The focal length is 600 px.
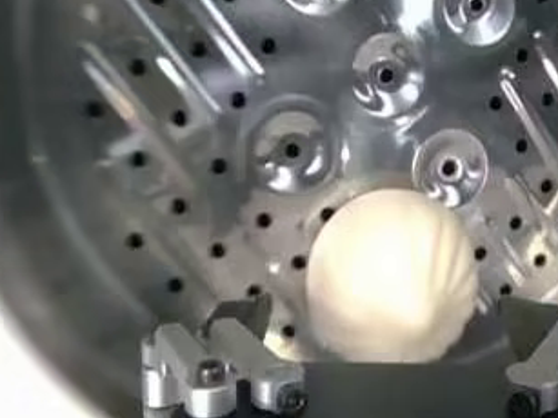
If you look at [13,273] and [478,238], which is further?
[478,238]

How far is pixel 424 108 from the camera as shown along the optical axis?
0.839ft

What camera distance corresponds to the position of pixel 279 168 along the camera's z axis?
0.826 ft

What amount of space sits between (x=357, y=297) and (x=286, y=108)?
8.2 centimetres

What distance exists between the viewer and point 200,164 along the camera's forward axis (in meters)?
0.246

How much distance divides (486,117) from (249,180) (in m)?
0.111

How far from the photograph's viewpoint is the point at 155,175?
245 millimetres

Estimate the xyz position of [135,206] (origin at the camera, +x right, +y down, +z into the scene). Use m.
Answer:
(-0.056, -0.002, 0.247)

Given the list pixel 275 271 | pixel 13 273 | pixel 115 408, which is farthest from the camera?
pixel 275 271

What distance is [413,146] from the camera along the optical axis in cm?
26.0

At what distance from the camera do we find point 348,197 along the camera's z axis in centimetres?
26.0

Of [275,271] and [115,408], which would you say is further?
[275,271]

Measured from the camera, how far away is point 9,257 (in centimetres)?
17.9

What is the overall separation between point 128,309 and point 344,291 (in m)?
0.084

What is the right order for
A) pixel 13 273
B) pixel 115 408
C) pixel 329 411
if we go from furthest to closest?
pixel 115 408
pixel 13 273
pixel 329 411

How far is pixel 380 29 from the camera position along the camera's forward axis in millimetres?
243

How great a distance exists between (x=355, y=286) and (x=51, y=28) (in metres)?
0.146

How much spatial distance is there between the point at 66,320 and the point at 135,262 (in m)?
0.060

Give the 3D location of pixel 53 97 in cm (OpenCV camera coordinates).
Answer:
(-8.1, -4.1, 22.6)

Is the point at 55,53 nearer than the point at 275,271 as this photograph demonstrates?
Yes

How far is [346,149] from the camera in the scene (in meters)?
0.255

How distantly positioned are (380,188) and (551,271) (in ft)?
0.337

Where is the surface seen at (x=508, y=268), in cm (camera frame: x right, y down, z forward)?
(11.3, 2.9, 28.3)
